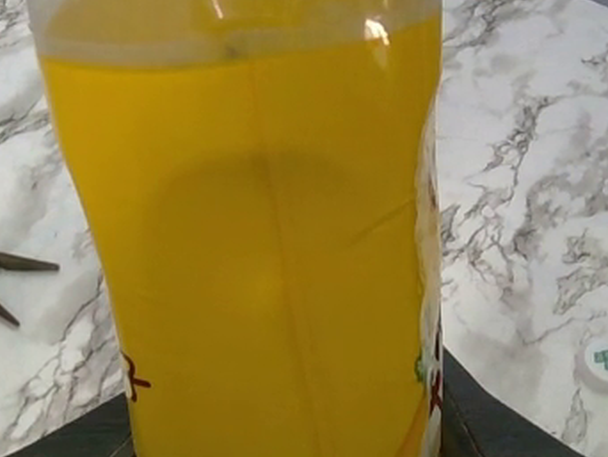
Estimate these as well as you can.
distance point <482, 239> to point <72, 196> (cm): 27.4
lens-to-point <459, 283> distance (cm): 43.5
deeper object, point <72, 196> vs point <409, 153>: point <72, 196>
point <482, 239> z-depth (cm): 45.8
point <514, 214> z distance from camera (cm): 47.2
